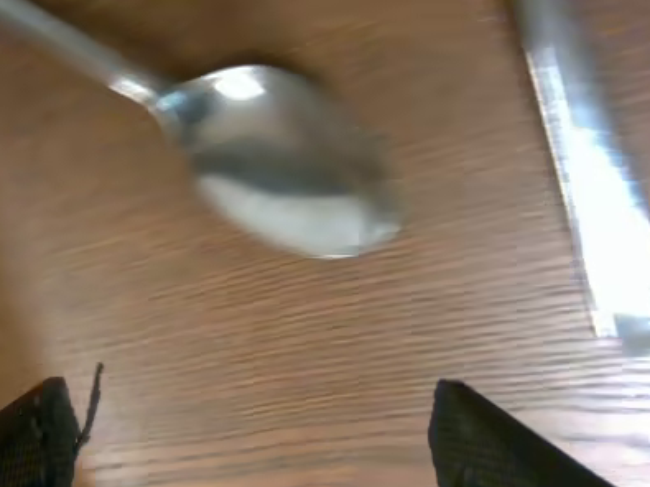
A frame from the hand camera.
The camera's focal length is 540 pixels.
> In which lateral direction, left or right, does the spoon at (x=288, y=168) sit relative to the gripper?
right
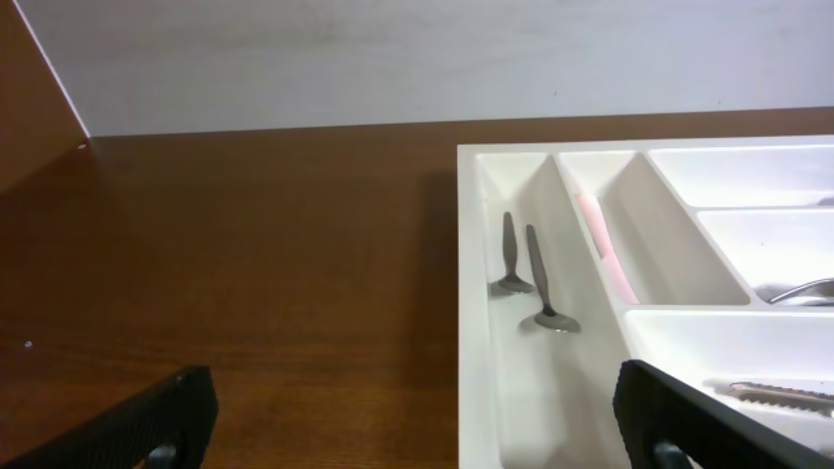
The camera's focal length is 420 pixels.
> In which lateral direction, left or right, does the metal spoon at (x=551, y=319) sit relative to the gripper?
right
